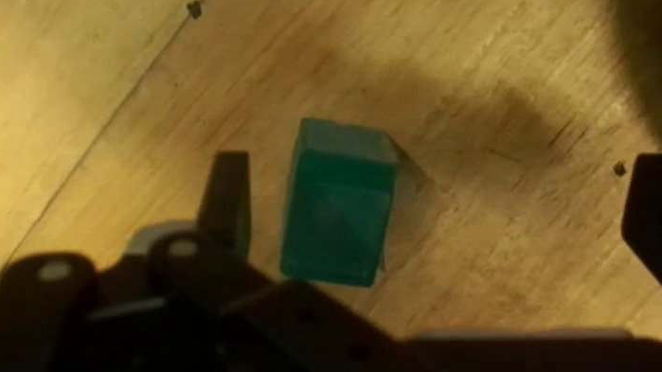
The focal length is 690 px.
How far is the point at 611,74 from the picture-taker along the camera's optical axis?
20.1 cm

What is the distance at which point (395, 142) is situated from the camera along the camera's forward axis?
0.674ft

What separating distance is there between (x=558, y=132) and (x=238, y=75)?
0.314 feet

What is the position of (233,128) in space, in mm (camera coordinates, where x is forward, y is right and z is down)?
(206, -29, -17)

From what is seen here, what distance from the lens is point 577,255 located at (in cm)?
21.6

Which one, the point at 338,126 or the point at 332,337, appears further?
the point at 338,126

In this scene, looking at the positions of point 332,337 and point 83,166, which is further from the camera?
point 83,166

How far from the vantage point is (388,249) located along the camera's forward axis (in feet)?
0.706

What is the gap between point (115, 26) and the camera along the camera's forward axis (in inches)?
7.81

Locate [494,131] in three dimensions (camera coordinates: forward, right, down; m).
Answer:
(0.205, 0.048, -0.016)

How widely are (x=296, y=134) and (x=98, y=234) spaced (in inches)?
2.75

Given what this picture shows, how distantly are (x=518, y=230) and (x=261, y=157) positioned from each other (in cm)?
8.1

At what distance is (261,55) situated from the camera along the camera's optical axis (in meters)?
0.200

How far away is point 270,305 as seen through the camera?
0.093 meters

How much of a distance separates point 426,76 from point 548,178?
4.8 centimetres

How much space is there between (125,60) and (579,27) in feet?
0.431

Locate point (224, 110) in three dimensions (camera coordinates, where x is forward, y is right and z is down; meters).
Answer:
(0.204, -0.032, -0.023)

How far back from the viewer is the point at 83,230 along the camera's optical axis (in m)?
0.216

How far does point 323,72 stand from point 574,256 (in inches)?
3.75

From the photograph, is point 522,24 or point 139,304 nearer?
point 139,304

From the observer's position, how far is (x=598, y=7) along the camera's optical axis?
7.73 inches
